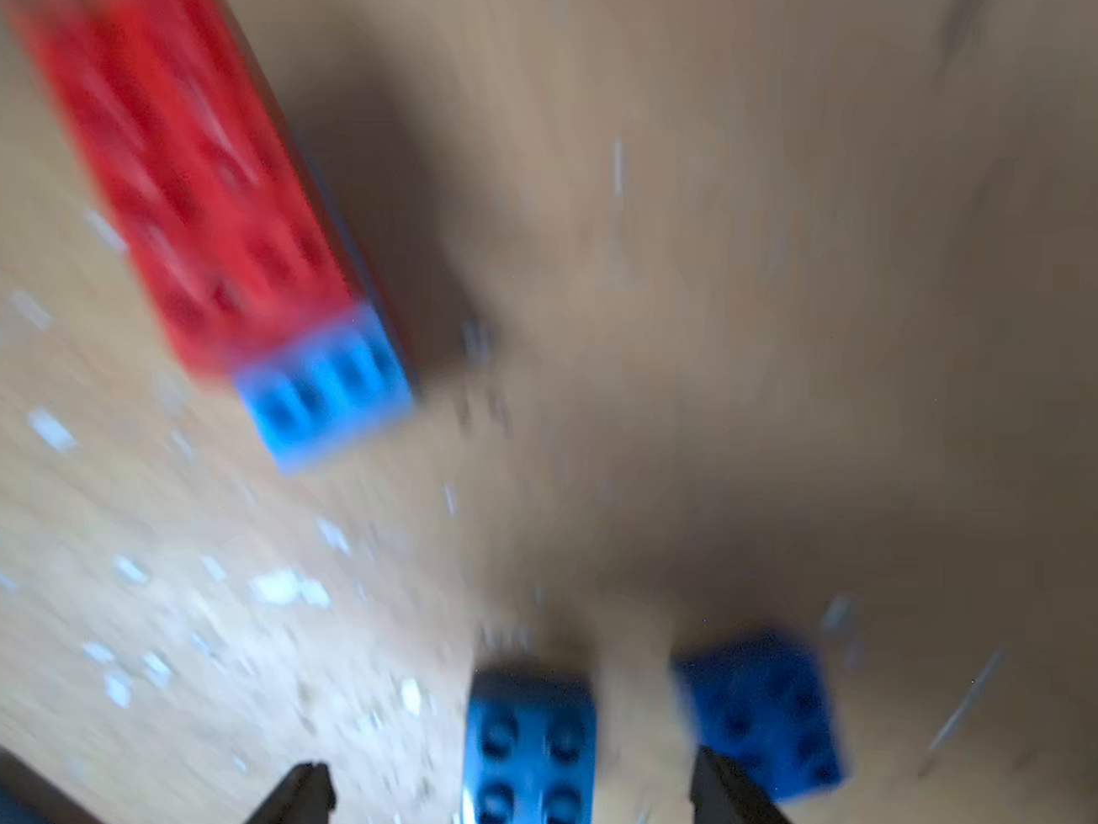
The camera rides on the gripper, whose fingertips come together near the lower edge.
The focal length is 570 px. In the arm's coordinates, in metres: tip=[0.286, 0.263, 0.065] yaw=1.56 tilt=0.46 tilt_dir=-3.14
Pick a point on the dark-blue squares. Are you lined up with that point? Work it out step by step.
Dark-blue squares: pixel (527, 759)
Spot straight below the gripper: (497, 689)
Gap right in the picture: about 0.007 m
Gap up in the picture: about -0.014 m
Picture right, in the arm's axes = (cos(yaw), sin(yaw)) = (cos(1.56), sin(1.56)) = (0.011, 1.000)
Picture up, in the arm's axes = (-sin(yaw), cos(yaw)) = (-1.000, 0.011)
Move = gap right * picture right + gap up * picture up = 0.007 * (0.011, 1.000) + (-0.014) * (-1.000, 0.011) = (0.014, 0.007) m
New position = tip + move = (0.286, 0.263) + (0.014, 0.007) = (0.300, 0.270) m
Length of the move = sqrt(0.014^2 + 0.007^2) = 0.016 m
Lined up (within 0.02 m)? 0.016 < 0.02, so yes
